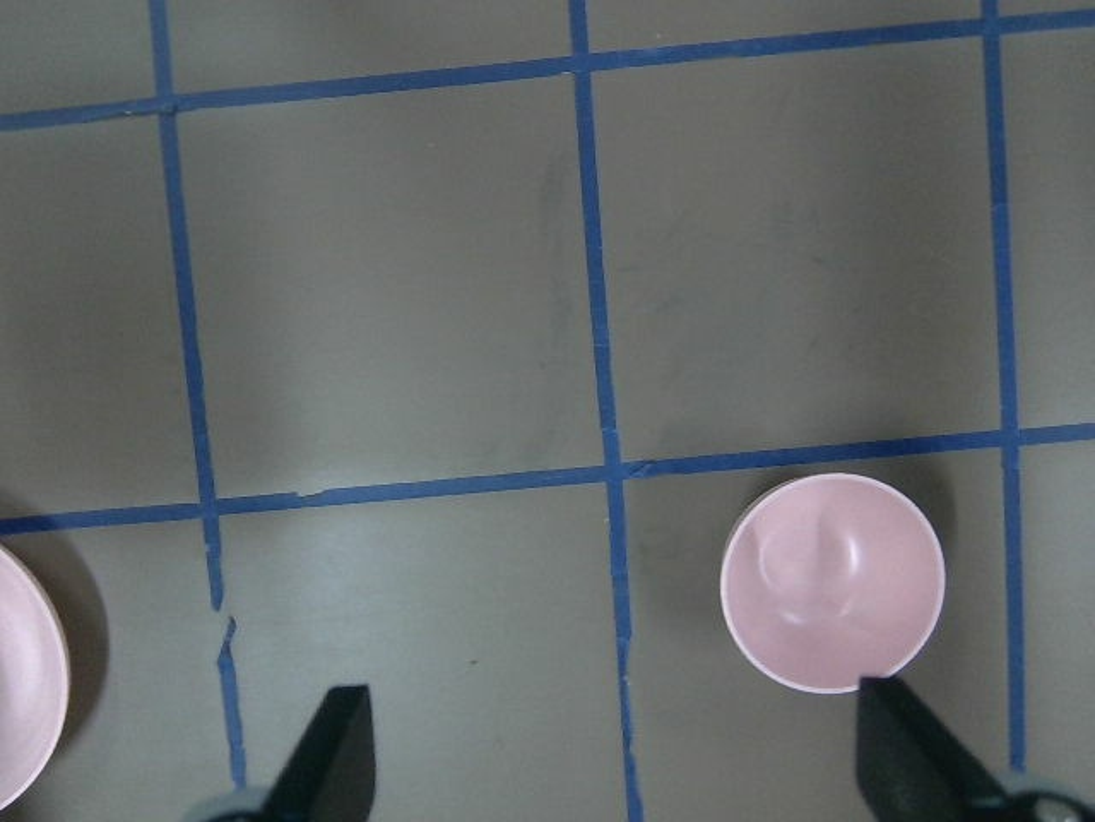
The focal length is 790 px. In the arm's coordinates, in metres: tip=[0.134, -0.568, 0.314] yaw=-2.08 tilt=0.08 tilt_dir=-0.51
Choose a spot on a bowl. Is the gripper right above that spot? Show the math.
Bowl: at (834, 574)
Spot straight below the gripper: (576, 499)
Error right in the picture ~ 0.153 m
Error up in the picture ~ -0.049 m
Picture right, in the arm's axes = (cos(yaw), sin(yaw)) = (cos(-2.08), sin(-2.08)) = (-0.487, -0.873)
Picture up, in the arm's axes = (-sin(yaw), cos(yaw)) = (0.873, -0.487)
Move = error right * picture right + error up * picture up = 0.153 * (-0.487, -0.873) + (-0.049) * (0.873, -0.487) = (-0.117, -0.110) m
Goal = tip + move = (0.134, -0.568) + (-0.117, -0.110) = (0.017, -0.678) m
Distance to move = sqrt((-0.117)**2 + (-0.110)**2) = 0.161 m
Lined up (within 0.02 m)? 0.161 >= 0.02, so no
